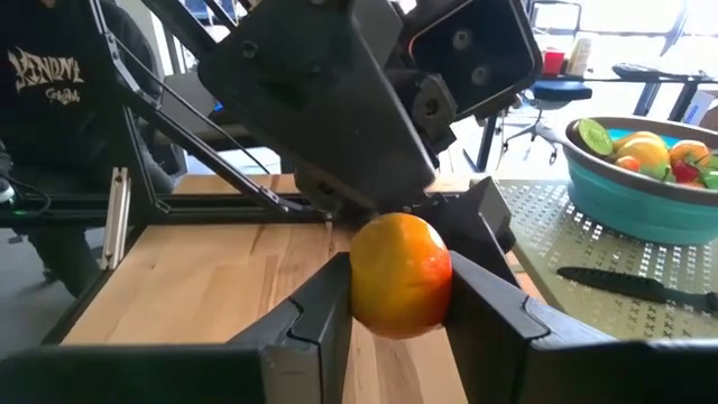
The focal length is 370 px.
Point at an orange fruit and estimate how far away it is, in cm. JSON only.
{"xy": [402, 276], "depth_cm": 8.1}
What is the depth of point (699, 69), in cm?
226.6
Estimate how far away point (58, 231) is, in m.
0.609
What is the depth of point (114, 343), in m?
0.411
